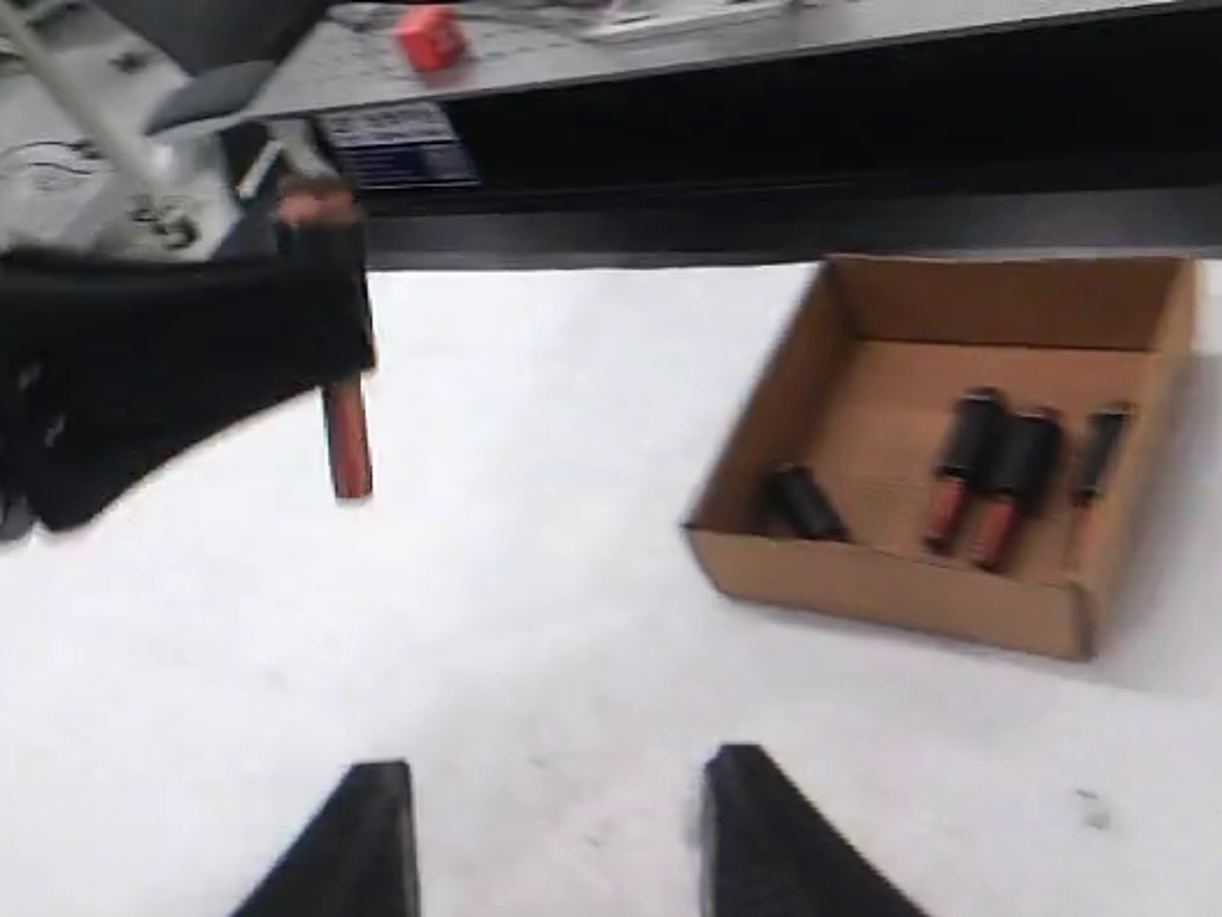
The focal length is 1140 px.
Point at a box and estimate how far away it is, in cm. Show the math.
Pixel: (887, 594)
Endpoints: (756, 389), (1158, 464)
Size in pixels = √((1158 - 756)² + (464 - 389)²) = 409 px
Actual size ≈ 17.2 cm
Distance from the camera = focal length × actual size / size in pixels = 1140 × 17.2 / 409 = 47.9 cm
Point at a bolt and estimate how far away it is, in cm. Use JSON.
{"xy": [343, 438], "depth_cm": 26.6}
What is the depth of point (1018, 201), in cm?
62.9
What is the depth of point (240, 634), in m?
0.714
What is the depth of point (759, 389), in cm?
54.4
